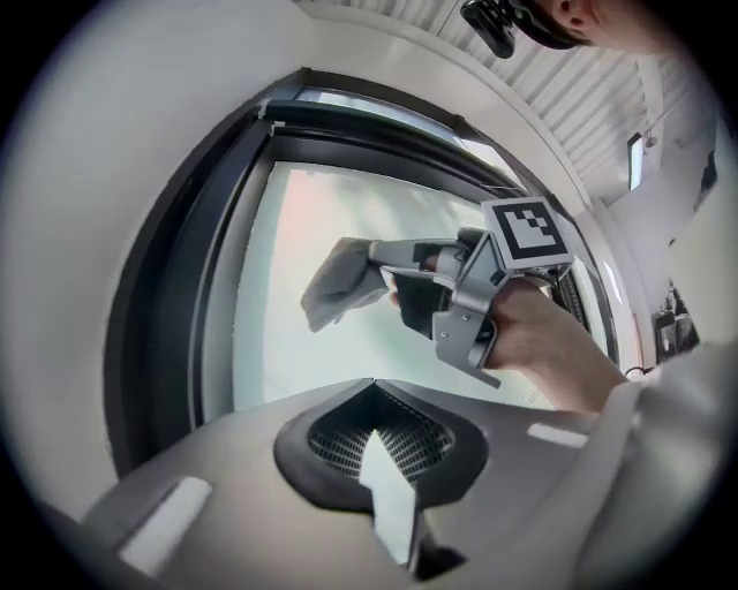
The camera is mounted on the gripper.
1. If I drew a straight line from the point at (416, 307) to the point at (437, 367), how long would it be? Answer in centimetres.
Approximately 13.4 centimetres.
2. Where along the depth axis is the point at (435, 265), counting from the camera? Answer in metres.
Approximately 0.147 metres.
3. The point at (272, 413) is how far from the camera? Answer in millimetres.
Approximately 61 millimetres.
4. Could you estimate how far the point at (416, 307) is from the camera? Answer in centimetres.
Approximately 16.4 centimetres.
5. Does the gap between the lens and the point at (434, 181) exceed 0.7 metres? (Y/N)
N.
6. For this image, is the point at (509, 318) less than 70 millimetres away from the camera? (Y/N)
N.
